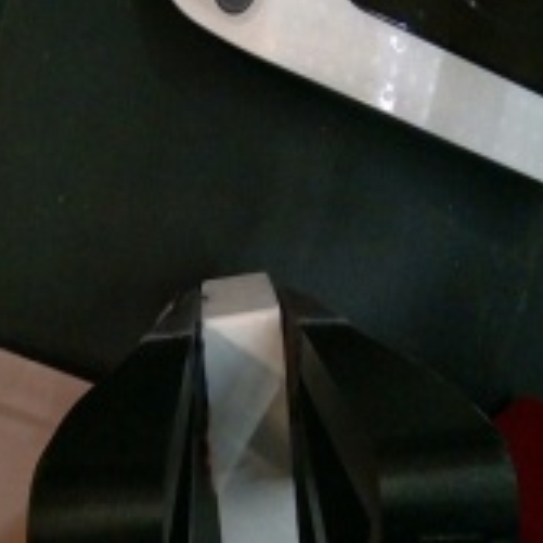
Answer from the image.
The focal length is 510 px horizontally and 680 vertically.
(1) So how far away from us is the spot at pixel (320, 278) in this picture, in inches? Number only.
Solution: 7
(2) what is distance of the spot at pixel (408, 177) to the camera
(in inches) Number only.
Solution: 7
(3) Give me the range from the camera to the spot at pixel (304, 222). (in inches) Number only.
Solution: 7
